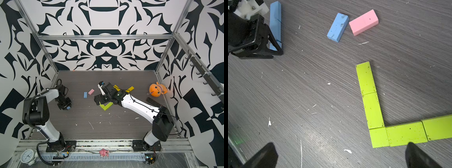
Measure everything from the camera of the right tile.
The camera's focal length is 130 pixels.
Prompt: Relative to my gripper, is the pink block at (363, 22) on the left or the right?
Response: In this image, the pink block at (363, 22) sits on the gripper's right.

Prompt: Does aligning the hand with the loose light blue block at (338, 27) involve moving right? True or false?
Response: False

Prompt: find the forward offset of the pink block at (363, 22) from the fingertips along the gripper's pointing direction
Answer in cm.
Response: The fingertips would draw even with the pink block at (363, 22) after a forward move of 24.7 centimetres.

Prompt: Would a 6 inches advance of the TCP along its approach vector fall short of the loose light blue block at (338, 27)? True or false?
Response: True

